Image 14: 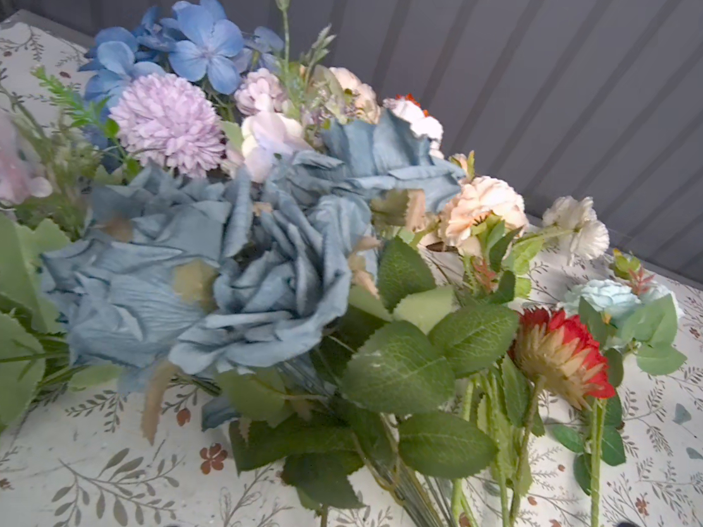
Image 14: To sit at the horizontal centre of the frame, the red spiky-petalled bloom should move left.
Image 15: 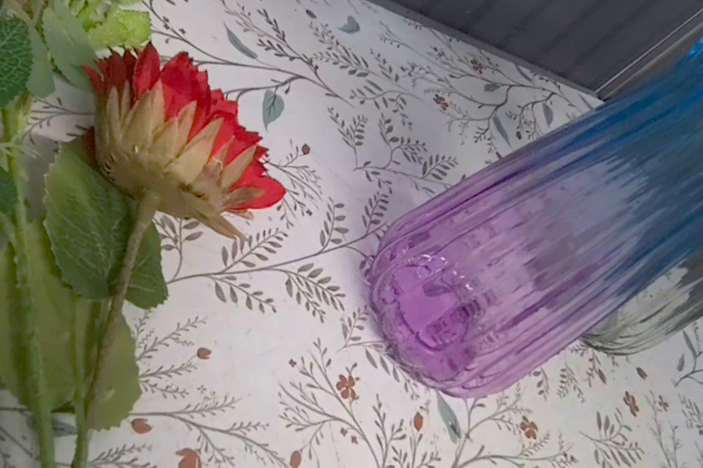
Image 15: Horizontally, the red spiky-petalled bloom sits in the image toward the left.
